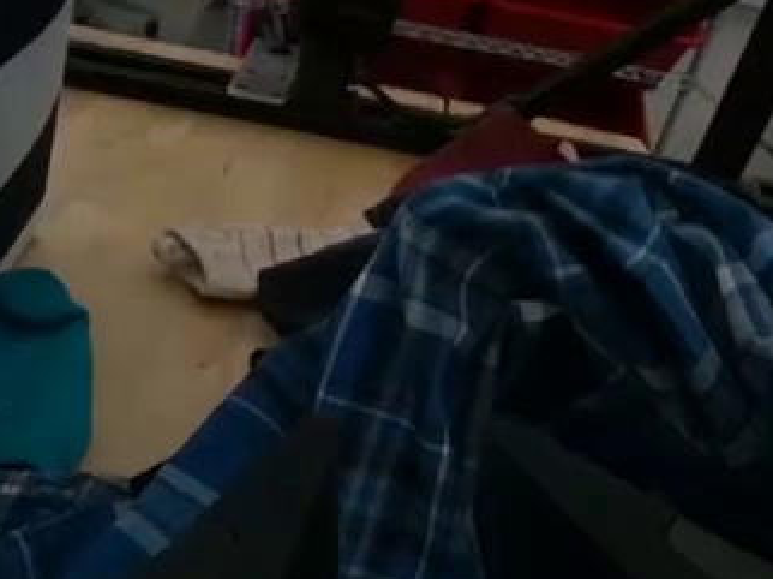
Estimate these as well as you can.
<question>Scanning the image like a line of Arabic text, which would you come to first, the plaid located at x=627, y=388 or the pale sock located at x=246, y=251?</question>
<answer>The plaid</answer>
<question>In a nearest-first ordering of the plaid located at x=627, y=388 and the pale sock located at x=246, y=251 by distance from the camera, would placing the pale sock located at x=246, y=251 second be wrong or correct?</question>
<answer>Correct</answer>
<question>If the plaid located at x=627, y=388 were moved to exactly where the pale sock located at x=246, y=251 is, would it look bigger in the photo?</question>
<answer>No</answer>
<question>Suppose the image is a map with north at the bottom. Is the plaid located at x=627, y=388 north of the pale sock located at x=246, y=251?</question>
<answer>Yes</answer>
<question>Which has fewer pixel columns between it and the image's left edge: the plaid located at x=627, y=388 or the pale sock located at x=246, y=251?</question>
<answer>The pale sock</answer>
